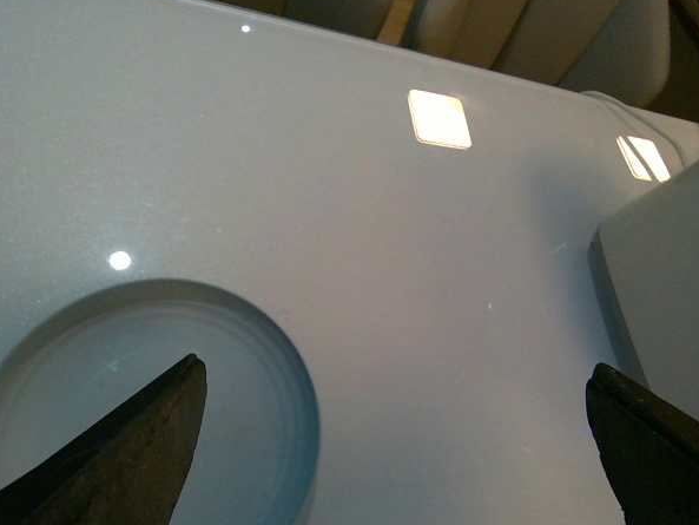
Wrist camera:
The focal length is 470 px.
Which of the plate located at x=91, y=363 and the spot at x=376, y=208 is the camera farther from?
The spot at x=376, y=208
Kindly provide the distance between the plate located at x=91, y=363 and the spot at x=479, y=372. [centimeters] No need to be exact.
30 cm
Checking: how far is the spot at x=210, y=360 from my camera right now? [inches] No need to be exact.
13 in
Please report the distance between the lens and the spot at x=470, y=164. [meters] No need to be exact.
0.54 m
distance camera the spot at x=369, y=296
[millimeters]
404 mm
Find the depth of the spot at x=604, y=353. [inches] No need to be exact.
18 in
